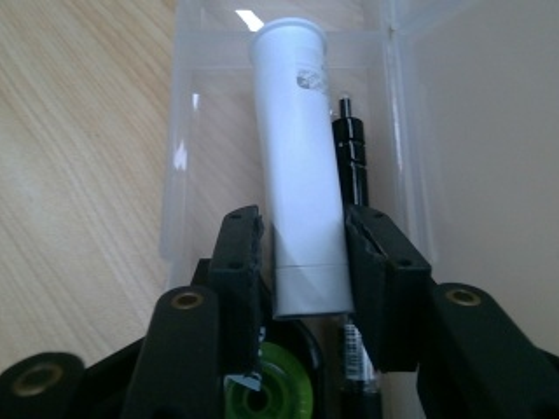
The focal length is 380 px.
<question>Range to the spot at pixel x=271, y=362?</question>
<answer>8.6 cm</answer>
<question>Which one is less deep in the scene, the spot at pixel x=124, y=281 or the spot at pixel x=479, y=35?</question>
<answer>the spot at pixel x=124, y=281</answer>
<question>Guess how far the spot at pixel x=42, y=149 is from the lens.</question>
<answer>13.4 cm</answer>
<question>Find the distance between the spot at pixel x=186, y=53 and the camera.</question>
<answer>14.4 cm</answer>
